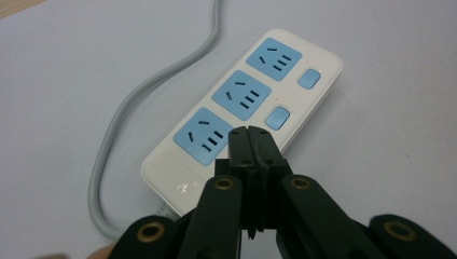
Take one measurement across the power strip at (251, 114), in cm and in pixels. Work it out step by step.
Real size ~ 16.5 cm
Endpoints: (167, 204), (317, 46)
Apparent size = sqrt((317 - 167)**2 + (204 - 46)**2) = 218 px
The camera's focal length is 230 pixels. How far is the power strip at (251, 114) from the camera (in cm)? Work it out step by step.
Distance from the camera = focal length * real size / apparent size = 230 * 16.5 / 218 = 17.4 cm
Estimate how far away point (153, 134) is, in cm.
20.3
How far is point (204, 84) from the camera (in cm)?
22.0
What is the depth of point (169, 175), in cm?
15.7
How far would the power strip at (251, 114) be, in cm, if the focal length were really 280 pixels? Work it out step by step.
Distance from the camera = focal length * real size / apparent size = 280 * 16.5 / 218 = 21.2 cm
